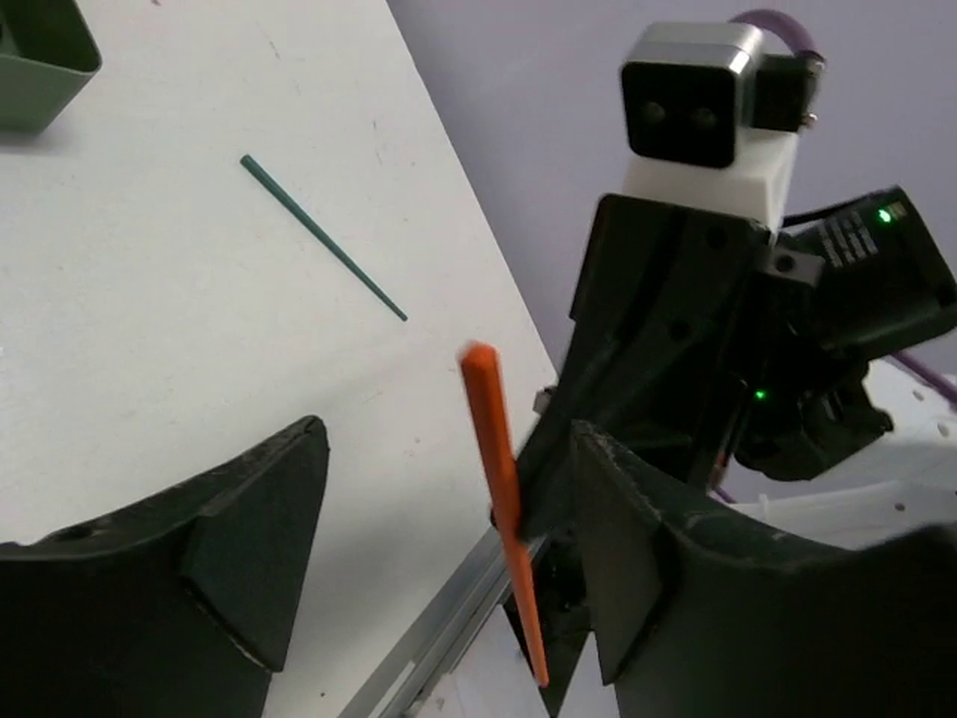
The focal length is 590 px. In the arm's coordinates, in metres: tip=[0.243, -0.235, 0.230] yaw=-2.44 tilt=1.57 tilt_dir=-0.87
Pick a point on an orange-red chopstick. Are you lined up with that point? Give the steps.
Orange-red chopstick: pixel (498, 486)
Where the gripper would land, going straight down: (46, 589)
Error right in the picture ≈ 0.016 m
Error up in the picture ≈ -0.011 m, after correcting for the viewing angle (in raw pixels, the point is above the landing spot)
Picture right, in the arm's axes = (cos(yaw), sin(yaw)) = (cos(-2.44), sin(-2.44)) = (-0.764, -0.645)
Picture up, in the arm's axes = (-sin(yaw), cos(yaw)) = (0.645, -0.764)
Move = error right × picture right + error up × picture up = 0.016 × (-0.764, -0.645) + (-0.011) × (0.645, -0.764) = (-0.019, -0.002) m
Target = tip + move = (0.243, -0.235) + (-0.019, -0.002) = (0.224, -0.237) m
Length of the move = √((-0.019)² + (-0.002)²) = 0.019 m
Lined up (within 0.02 m)? 0.019 < 0.02, so yes
